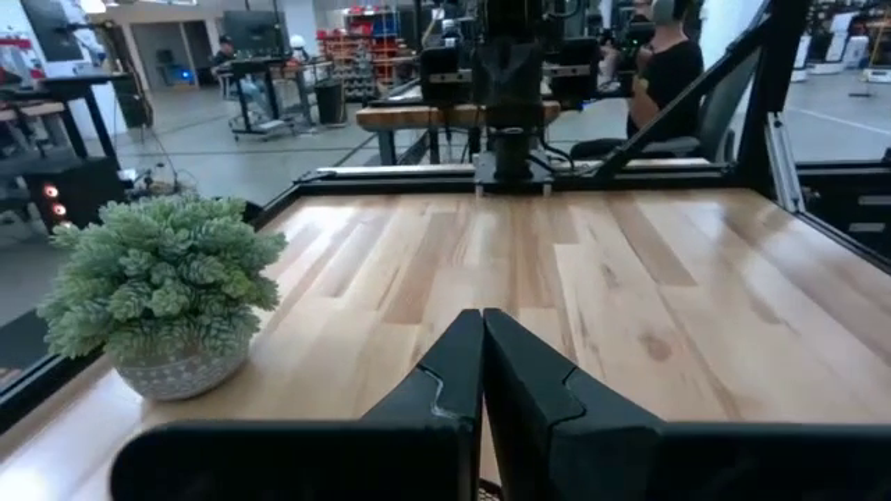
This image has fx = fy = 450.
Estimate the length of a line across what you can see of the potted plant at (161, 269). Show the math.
True size ~ 14.4 cm
Edge pixels: (146, 396), (171, 196)
Size in the image = sqrt((171 - 146)**2 + (396 - 196)**2) = 202 px
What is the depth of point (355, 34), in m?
4.952
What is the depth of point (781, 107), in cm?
63.8
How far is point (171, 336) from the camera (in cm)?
28.7
